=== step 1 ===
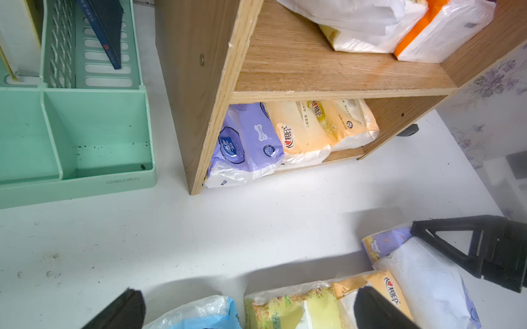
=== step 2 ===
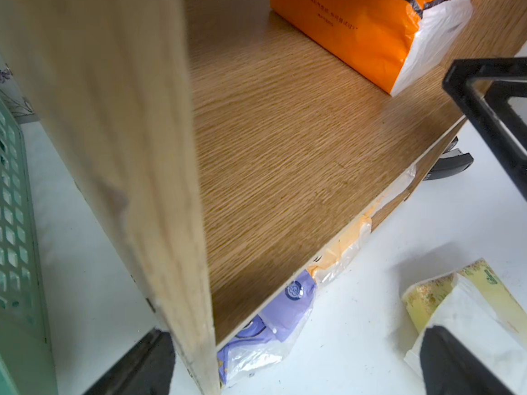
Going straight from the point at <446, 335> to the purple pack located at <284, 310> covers 173 mm.
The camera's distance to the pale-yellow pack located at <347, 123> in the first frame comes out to 346 mm.
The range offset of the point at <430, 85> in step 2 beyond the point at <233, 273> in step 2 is 96 mm.
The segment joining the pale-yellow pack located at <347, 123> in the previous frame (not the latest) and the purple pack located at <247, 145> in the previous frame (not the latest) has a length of 174 mm.
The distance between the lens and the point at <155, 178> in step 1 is 260 mm.
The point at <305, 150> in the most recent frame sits 204 mm from the camera.
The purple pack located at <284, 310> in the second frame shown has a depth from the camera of 248 mm.
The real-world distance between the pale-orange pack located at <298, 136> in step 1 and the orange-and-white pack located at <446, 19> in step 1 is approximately 181 mm.
